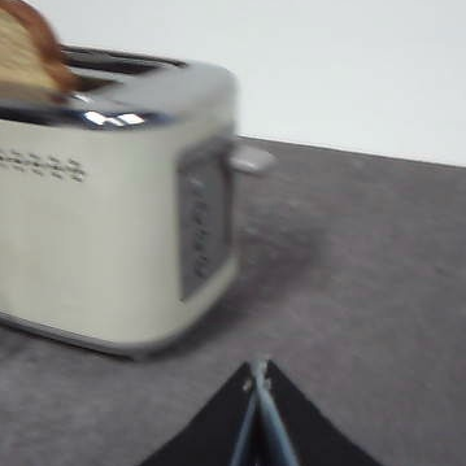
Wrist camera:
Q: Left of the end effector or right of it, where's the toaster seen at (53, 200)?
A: Left
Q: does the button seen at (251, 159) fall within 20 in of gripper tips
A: Yes
